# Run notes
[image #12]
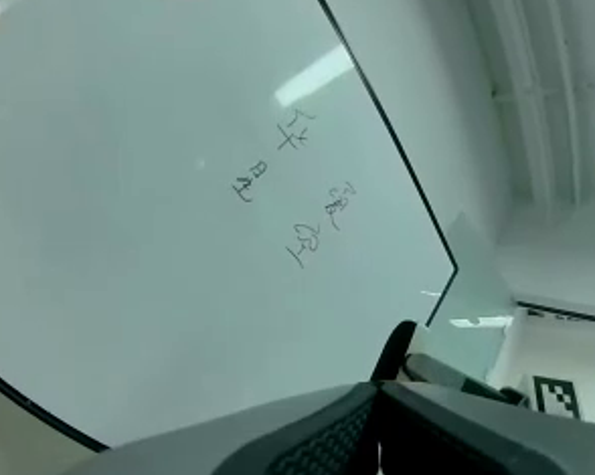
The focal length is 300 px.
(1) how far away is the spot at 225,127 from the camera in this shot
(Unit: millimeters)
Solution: Roughly 503 millimeters.
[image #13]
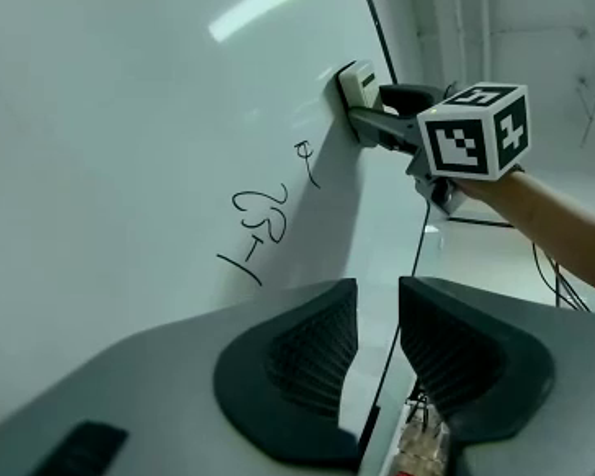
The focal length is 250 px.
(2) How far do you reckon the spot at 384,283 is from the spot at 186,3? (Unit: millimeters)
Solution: Roughly 497 millimeters.
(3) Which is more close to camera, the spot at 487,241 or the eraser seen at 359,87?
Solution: The eraser seen at 359,87.
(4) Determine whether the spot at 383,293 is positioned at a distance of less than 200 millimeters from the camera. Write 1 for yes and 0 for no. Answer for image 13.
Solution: 0
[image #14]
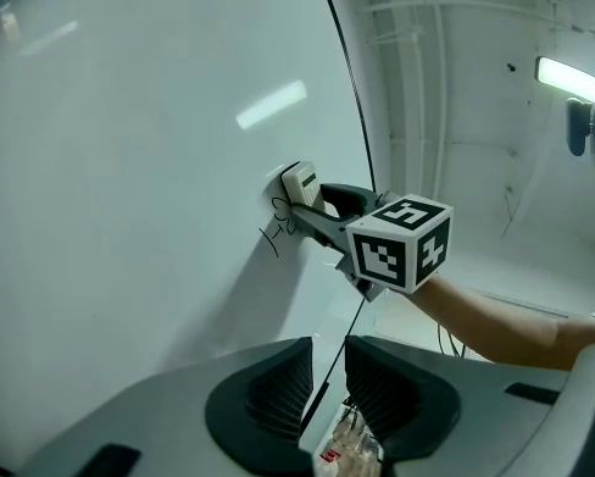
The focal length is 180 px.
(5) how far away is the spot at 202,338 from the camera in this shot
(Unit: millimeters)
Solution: Roughly 195 millimeters.
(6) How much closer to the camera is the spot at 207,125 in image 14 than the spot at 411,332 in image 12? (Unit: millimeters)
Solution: 140 millimeters.
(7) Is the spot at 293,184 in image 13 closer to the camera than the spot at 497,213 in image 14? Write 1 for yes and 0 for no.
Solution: 1
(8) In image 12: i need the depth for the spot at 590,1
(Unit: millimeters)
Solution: Roughly 1005 millimeters.
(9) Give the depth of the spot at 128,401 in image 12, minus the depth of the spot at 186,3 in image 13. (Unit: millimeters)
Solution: 315 millimeters.
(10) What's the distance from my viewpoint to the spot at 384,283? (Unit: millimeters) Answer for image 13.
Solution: Roughly 475 millimeters.
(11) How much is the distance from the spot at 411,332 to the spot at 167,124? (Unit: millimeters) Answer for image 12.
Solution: Roughly 450 millimeters.
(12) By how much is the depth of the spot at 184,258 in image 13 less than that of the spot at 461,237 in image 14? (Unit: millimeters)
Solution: 1547 millimeters.
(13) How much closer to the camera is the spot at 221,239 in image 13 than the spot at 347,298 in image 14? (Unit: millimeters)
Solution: 320 millimeters.
